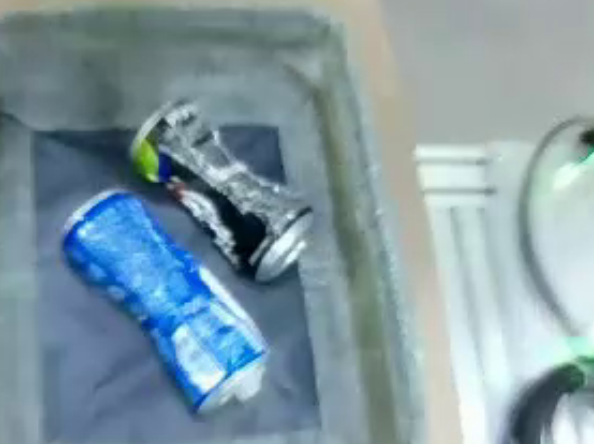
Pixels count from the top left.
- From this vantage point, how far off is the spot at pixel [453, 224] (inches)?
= 27.4
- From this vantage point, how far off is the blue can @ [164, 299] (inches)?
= 16.1
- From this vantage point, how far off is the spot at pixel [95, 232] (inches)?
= 16.4
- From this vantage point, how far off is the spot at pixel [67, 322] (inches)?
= 16.9
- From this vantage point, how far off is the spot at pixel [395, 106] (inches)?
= 22.1
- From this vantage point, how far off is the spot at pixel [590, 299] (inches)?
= 24.9
